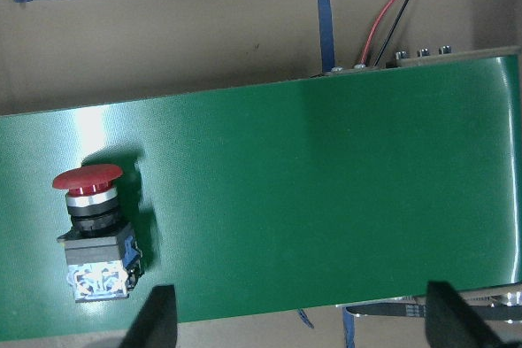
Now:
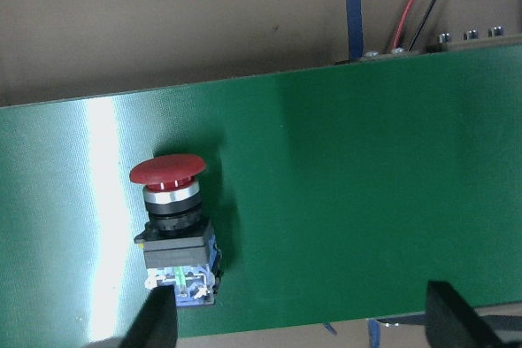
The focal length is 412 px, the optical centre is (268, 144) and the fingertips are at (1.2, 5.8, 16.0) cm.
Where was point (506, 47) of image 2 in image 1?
[451, 63]
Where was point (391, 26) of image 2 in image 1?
[360, 44]
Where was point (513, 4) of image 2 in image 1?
[467, 25]
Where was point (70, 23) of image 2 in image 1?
[71, 41]
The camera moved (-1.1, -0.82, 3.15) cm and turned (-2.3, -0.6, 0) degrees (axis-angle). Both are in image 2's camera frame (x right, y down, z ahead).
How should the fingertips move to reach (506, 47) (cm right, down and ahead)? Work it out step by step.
Same point in image 1: (451, 63)
Lens distortion: small
With the camera's turn undone = (451, 63) rotated by (2.3, 0.6, 0) degrees = (458, 45)
Disparity in x = 458 - 506 = -48 px
Pixels from centre = 458 - 268 = 190 px
Depth = (focal length * move right - pixels from centre * move ahead) / disparity = (412 * (-1.1) - 190 * 3.15) / (-48) = (-453.2 - 598.5) / (-48) = -1051.7 / (-48) = 21.9 cm
Right of the camera = (x - centre x) * depth / focal length = (506 - 268) * 21.9 / 412 = 12.7 cm
Down from the camera = (y - centre y) * depth / focal length = (47 - 144) * 21.9 / 412 = -5.2 cm
Offset = (right, down, depth) - fingertips = (12.7, -5.2, 21.9) - (1.2, 5.8, 16.0) = (11.5, -11.0, 5.9) cm
Would closing now pinch that exact spot? no
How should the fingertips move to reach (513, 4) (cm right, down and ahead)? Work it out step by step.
Same point in image 1: (467, 25)
Lens distortion: small
With the camera's turn undone = (467, 25) rotated by (2.3, 0.6, 0) degrees = (475, 6)
Disparity in x = 475 - 513 = -38 px
Pixels from centre = 475 - 268 = 207 px
Depth = (focal length * move right - pixels from centre * move ahead) / disparity = (412 * (-1.1) - 207 * 3.15) / (-38) = (-453.2 - 652.05) / (-38) = -1105.25 / (-38) = 29.1 cm
Right of the camera = (x - centre x) * depth / focal length = (513 - 268) * 29.1 / 412 = 17.3 cm
Down from the camera = (y - centre y) * depth / focal length = (4 - 144) * 29.1 / 412 = -9.9 cm
Offset = (right, down, depth) - fingertips = (17.3, -9.9, 29.1) - (1.2, 5.8, 16.0) = (16.1, -15.7, 13.1) cm
Would closing now pinch that exact spot? no
